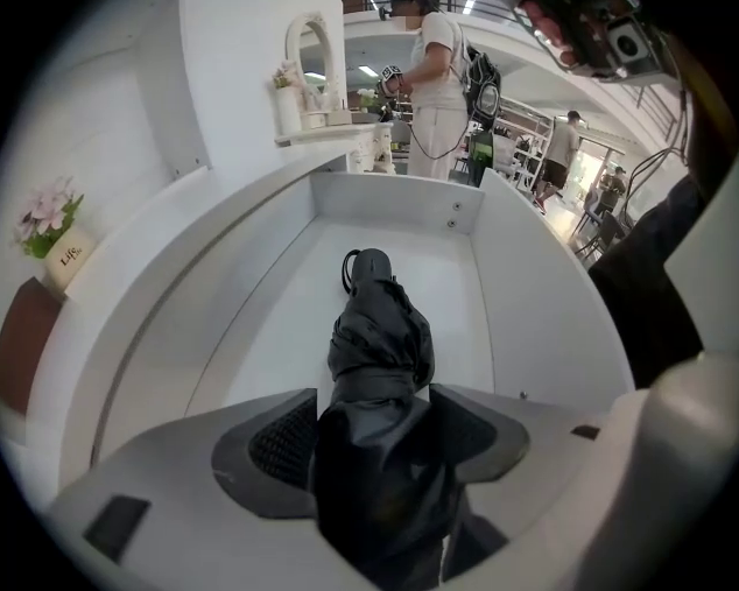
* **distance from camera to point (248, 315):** 187 millimeters.
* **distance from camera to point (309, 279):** 221 millimeters.
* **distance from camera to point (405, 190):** 254 millimeters.
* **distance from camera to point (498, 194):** 178 millimeters.
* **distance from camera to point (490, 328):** 172 millimeters.
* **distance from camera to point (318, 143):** 223 millimeters.
